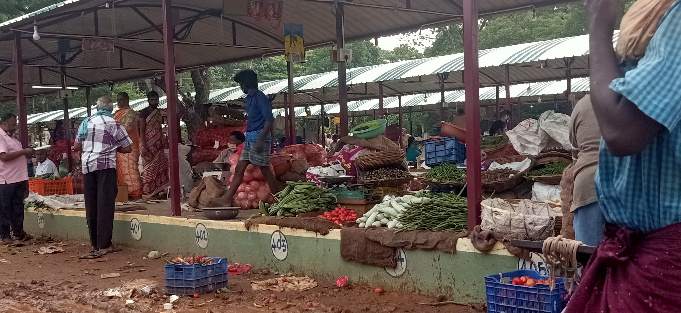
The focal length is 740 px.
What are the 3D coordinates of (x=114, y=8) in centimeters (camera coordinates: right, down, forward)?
(-340, -222, 1104)

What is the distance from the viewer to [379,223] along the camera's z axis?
7.11 metres

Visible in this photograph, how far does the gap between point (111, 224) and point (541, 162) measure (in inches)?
229

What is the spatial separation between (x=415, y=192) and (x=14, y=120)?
23.8ft

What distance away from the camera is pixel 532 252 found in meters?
5.58

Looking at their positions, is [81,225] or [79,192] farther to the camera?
[79,192]

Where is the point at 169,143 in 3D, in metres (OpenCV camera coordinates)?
(-2.38, -0.18, 10.13)

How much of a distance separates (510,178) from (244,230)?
10.1 feet

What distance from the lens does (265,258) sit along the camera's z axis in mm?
8236

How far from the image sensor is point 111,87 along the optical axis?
837 inches

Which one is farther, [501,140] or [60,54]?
[60,54]

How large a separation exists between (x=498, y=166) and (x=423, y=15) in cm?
455

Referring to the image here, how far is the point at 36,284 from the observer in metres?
8.21

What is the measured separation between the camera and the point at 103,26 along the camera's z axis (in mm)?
13512

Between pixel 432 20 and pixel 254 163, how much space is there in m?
4.20

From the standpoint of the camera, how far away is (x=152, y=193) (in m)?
13.2

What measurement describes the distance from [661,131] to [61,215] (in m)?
11.3

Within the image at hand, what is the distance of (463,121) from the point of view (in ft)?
25.4

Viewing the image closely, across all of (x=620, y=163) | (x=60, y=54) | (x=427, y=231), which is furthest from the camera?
(x=60, y=54)

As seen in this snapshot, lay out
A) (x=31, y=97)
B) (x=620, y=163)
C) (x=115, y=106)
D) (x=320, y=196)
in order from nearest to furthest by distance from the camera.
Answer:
1. (x=620, y=163)
2. (x=320, y=196)
3. (x=31, y=97)
4. (x=115, y=106)

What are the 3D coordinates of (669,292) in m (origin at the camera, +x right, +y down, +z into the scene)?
(0.76, 0.32, 1.72)

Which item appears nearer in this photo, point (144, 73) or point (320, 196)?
point (320, 196)

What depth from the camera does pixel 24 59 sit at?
16655 millimetres
